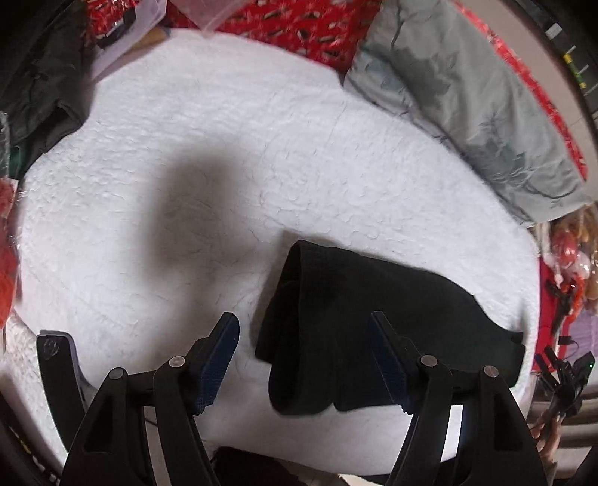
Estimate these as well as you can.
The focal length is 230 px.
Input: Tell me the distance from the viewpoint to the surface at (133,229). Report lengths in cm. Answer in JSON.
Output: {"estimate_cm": 18.6}
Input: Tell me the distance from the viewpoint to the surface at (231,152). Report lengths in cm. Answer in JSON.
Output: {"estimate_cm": 24.2}
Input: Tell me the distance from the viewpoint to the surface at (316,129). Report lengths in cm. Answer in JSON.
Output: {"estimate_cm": 28.8}
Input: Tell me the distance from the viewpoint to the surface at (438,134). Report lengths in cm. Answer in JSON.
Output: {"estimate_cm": 36.3}
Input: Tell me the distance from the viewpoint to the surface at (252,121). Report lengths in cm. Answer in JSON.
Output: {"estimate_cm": 26.4}
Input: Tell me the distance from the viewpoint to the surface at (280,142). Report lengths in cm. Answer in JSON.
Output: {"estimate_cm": 26.6}
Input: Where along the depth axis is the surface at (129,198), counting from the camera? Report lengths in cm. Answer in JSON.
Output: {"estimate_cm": 19.0}
